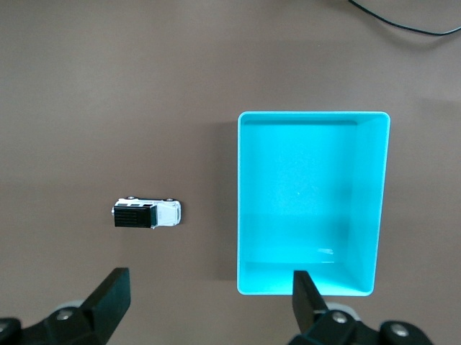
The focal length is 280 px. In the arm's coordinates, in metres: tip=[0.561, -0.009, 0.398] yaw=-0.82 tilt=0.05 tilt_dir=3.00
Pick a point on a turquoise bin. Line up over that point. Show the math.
Turquoise bin: pixel (312, 165)
Going straight down, the gripper lands at: (232, 173)
Offset right in the image ≈ 0.160 m
Offset up in the image ≈ 0.015 m
Image right, in the arm's axes = (cos(yaw), sin(yaw)) = (cos(-0.82), sin(-0.82)) = (0.682, -0.731)
Image up, in the arm's axes = (-sin(yaw), cos(yaw)) = (0.731, 0.682)
Move = offset right * image right + offset up * image up = 0.160 * (0.682, -0.731) + 0.015 * (0.731, 0.682) = (0.120, -0.107) m
New position = tip + move = (0.561, -0.009) + (0.120, -0.107) = (0.681, -0.116) m
Distance to move = sqrt(0.120^2 + (-0.107)^2) = 0.161 m
Lined up before the move (within 0.02 m)? 0.161 >= 0.02, so no
